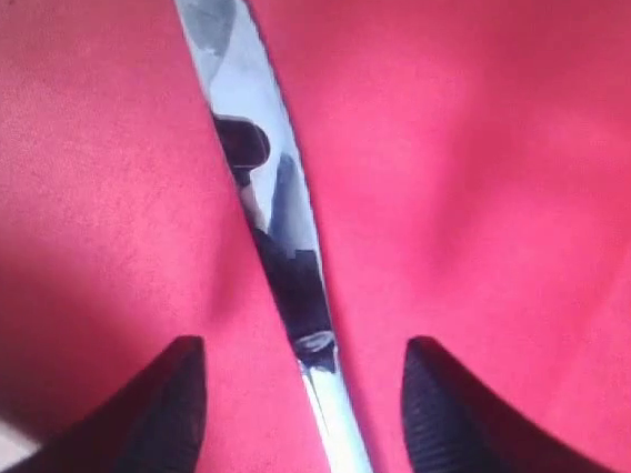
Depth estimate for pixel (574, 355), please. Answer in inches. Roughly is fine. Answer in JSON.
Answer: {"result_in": 6}
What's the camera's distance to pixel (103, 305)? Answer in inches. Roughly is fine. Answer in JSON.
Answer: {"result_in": 5}
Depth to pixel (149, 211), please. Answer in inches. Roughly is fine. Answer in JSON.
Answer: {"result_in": 5}
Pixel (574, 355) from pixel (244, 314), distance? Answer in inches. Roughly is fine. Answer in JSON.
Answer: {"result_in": 4}
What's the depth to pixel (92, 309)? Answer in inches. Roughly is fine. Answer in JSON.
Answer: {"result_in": 5}
